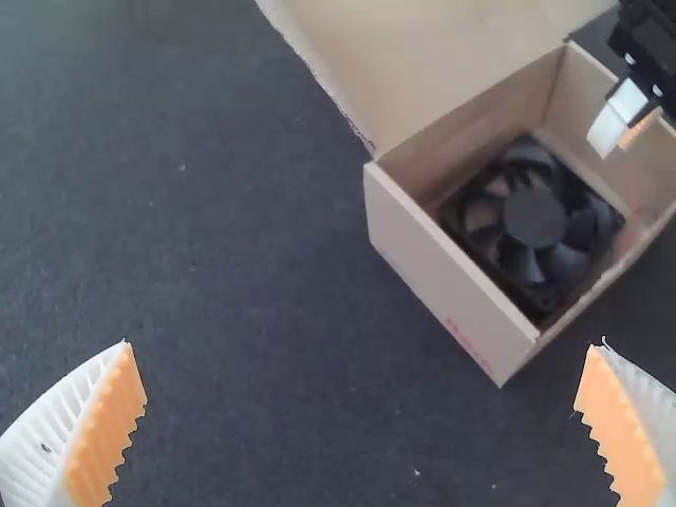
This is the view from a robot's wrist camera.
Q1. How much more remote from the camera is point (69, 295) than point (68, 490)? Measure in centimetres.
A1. 28.8 cm

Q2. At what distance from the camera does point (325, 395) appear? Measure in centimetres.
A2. 33.8 cm

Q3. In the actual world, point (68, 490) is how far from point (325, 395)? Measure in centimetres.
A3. 26.1 cm

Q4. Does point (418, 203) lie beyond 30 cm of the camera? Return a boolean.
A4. true

